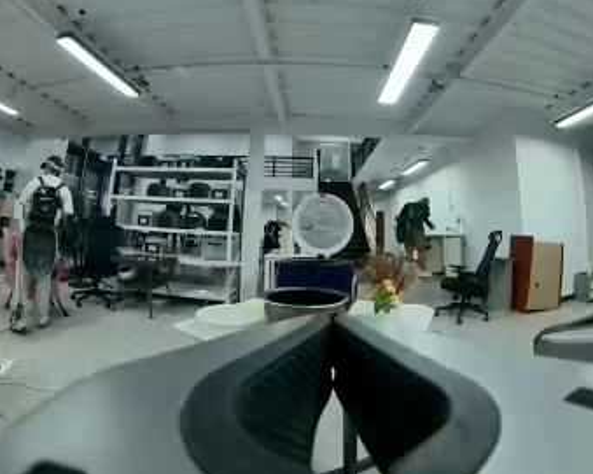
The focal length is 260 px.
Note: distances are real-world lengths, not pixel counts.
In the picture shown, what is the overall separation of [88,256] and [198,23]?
10.151 feet

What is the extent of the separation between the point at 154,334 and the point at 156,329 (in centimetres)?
15.8

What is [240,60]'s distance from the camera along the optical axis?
2.444m

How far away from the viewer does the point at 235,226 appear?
3.791 metres

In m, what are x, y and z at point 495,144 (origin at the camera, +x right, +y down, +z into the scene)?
(3.005, -1.310, 3.149)

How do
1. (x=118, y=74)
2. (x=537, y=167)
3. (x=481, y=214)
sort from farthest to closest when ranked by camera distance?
(x=481, y=214)
(x=537, y=167)
(x=118, y=74)

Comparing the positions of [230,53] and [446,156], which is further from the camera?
[446,156]

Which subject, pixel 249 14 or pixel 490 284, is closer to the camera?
pixel 249 14

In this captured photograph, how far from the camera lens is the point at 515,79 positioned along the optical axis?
2.143 metres

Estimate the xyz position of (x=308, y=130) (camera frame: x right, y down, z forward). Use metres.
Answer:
(0.170, -1.636, 3.826)

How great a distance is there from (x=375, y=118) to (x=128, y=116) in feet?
13.560

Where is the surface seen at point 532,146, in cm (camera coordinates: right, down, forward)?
(335.1, -117.3, 273.7)

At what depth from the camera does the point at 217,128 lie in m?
3.887

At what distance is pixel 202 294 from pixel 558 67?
17.076ft

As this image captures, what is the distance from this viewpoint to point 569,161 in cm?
267.5

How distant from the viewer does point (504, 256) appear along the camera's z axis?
10.357ft

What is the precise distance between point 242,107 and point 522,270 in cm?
453.9

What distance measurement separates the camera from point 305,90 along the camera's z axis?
3.038m

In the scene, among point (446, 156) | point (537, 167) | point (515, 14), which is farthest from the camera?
point (446, 156)

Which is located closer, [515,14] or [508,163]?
[515,14]

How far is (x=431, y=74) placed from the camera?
238.4 cm

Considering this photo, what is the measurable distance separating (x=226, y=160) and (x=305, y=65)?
1.744 metres

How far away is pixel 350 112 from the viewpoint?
3607 millimetres
